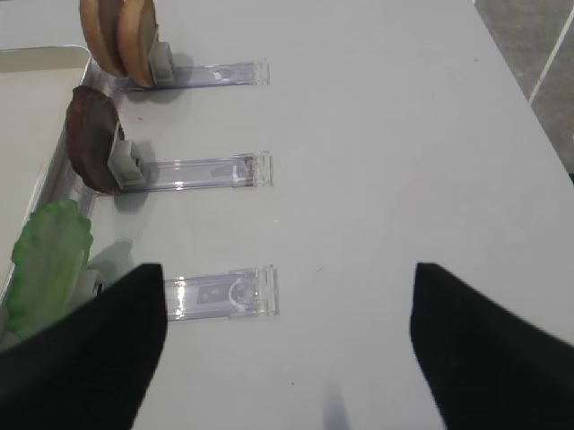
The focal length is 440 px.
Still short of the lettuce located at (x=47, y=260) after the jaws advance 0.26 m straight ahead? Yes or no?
no
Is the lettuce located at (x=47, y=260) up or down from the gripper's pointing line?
Go down.
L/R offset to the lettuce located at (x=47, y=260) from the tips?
150 mm left, approximately.
